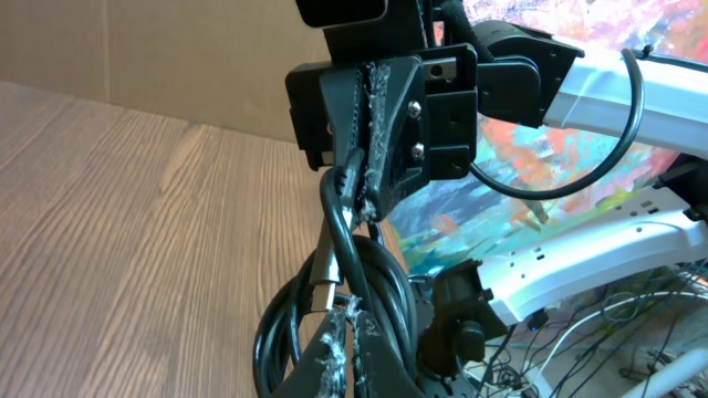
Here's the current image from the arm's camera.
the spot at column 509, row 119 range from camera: 26 centimeters
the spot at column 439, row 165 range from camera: 20 centimeters
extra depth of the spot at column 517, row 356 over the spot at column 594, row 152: 58 centimeters
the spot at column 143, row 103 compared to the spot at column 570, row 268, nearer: the spot at column 570, row 268
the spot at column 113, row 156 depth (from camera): 61 centimeters
